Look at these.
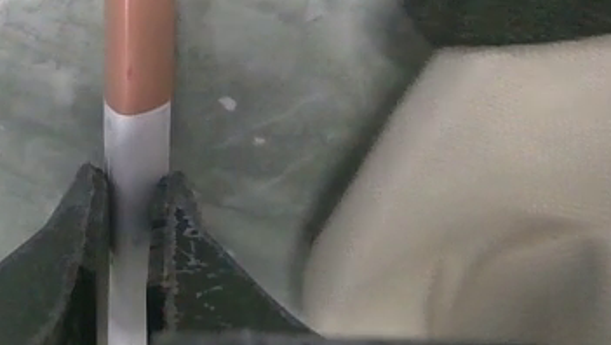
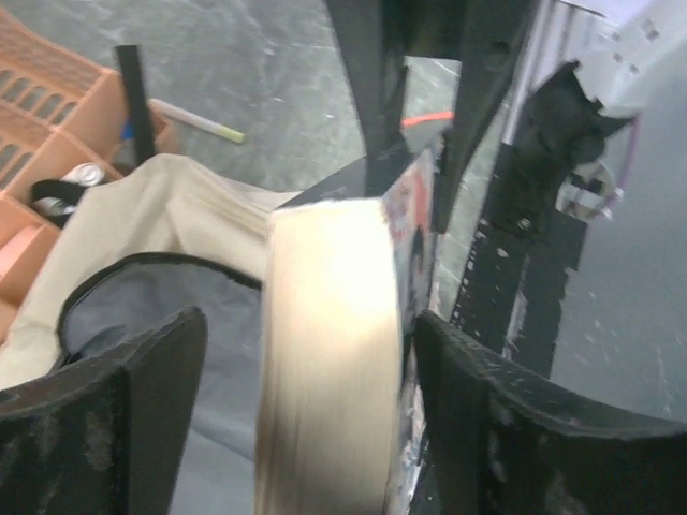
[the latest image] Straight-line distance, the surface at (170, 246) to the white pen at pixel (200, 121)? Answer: 19.1 cm
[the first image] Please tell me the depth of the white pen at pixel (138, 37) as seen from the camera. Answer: 13.2 cm
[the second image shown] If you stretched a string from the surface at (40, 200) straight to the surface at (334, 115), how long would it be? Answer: 33.9 cm
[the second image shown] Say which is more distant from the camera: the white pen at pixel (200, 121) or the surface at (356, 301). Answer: the white pen at pixel (200, 121)
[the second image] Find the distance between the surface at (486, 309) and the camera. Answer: 51.1 cm
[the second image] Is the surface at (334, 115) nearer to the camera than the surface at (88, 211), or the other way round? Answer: the surface at (88, 211)
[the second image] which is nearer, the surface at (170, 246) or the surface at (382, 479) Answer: the surface at (382, 479)
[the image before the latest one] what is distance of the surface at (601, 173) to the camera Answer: 13.7 cm
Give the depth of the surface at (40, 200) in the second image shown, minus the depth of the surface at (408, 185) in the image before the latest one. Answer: 29.5 cm
